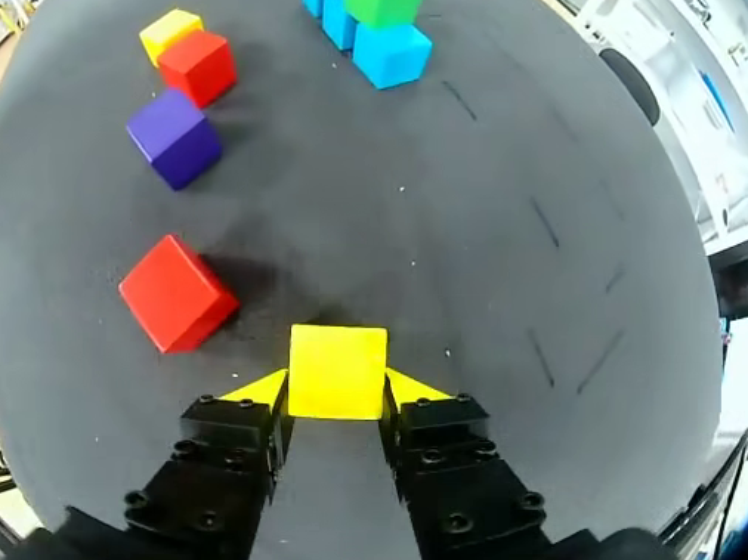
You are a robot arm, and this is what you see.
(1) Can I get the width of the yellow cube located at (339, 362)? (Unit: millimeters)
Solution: roughly 30 millimeters
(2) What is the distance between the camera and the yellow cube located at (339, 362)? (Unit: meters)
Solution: 0.095 meters, roughly.
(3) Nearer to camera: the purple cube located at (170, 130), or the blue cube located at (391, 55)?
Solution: It's the purple cube.
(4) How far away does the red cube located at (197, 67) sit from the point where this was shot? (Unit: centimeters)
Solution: Around 11.7 centimeters.
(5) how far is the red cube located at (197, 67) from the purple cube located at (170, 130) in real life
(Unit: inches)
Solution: It comes to 1.7 inches.
